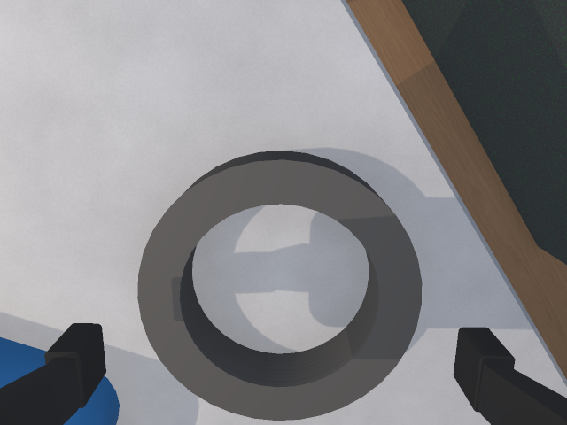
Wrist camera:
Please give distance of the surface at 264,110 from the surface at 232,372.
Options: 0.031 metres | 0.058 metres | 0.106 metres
0.106 metres
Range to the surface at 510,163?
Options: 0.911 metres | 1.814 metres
0.911 metres
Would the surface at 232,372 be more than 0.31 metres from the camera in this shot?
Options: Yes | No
No
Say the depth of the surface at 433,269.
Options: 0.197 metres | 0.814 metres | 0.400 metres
0.197 metres
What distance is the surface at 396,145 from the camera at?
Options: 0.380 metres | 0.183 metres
0.183 metres
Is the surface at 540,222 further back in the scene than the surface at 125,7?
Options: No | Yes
Yes
